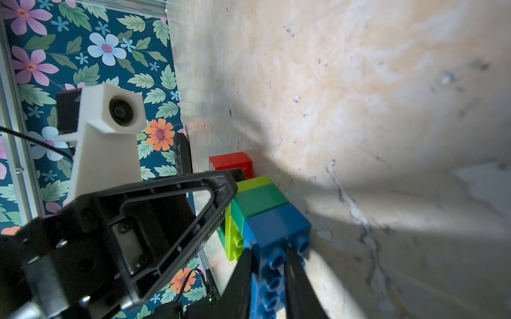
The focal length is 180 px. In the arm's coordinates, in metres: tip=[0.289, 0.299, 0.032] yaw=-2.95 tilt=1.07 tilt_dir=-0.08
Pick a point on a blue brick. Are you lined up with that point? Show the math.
Blue brick: at (273, 227)
Going straight down, the gripper lands at: (300, 241)
Error right in the image: about 0.001 m
Error up in the image: about 0.017 m
Image right, in the arm's axes = (cos(yaw), sin(yaw)) = (cos(-2.95), sin(-2.95)) = (-0.982, -0.190)
Image up, in the arm's axes = (-sin(yaw), cos(yaw)) = (0.190, -0.982)
Move = error right * image right + error up * image up = 0.001 * (-0.982, -0.190) + 0.017 * (0.190, -0.982) = (0.002, -0.017) m
Goal = tip + move = (0.289, 0.299) + (0.002, -0.017) = (0.291, 0.282) m
Length of the move = sqrt(0.002^2 + (-0.017)^2) = 0.017 m
Lined up (within 0.02 m)? 0.017 < 0.02, so yes
